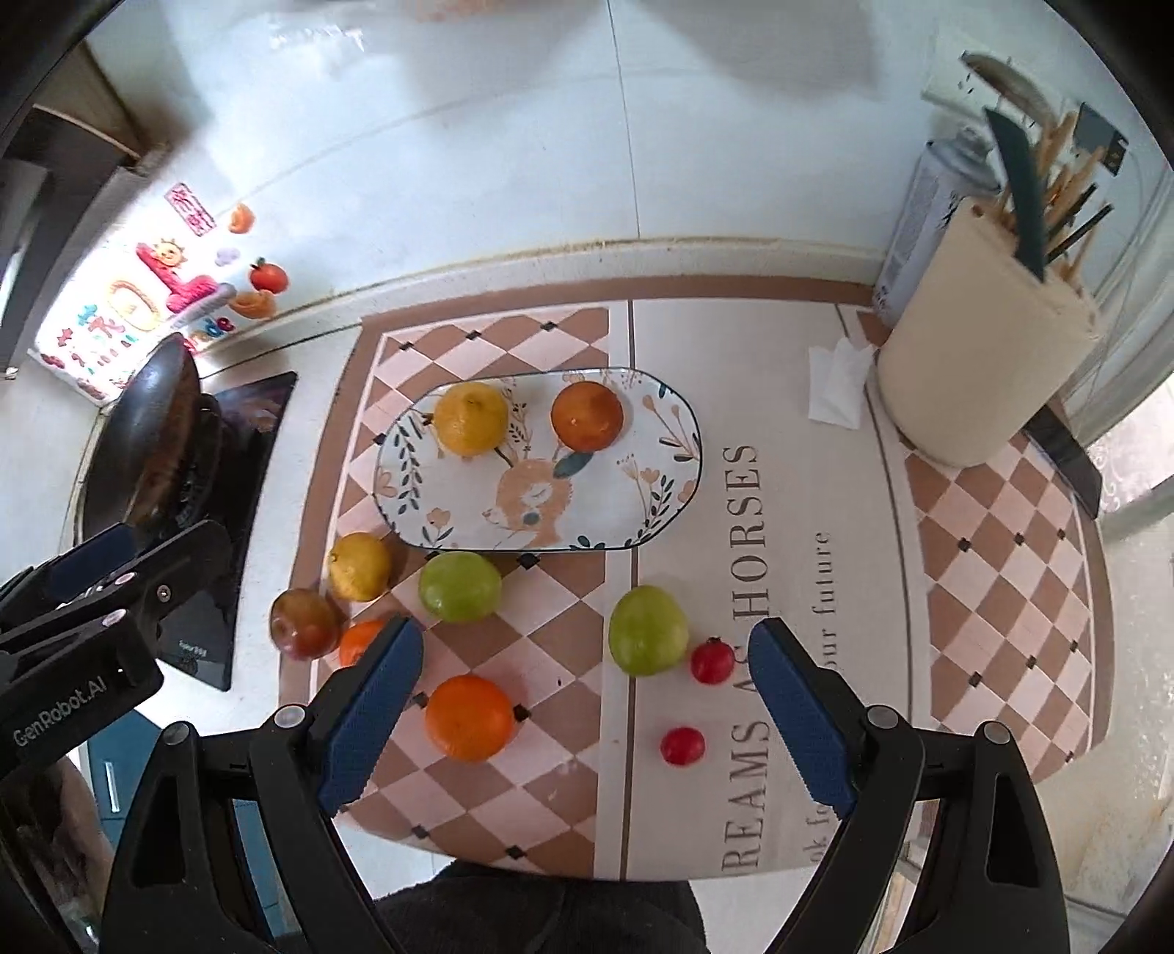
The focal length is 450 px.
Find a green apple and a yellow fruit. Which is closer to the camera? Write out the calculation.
Green apple: pixel (650, 627), depth ≈ 27.7 cm
Yellow fruit: pixel (470, 419), depth ≈ 33.6 cm
Depths: 27.7 < 33.6
Answer: green apple
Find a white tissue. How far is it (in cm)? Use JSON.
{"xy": [837, 372], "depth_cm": 34.2}
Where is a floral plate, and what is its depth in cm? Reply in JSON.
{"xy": [532, 494], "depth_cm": 36.5}
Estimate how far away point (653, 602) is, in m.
0.287
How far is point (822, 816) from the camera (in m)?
0.244
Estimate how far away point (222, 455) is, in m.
0.445
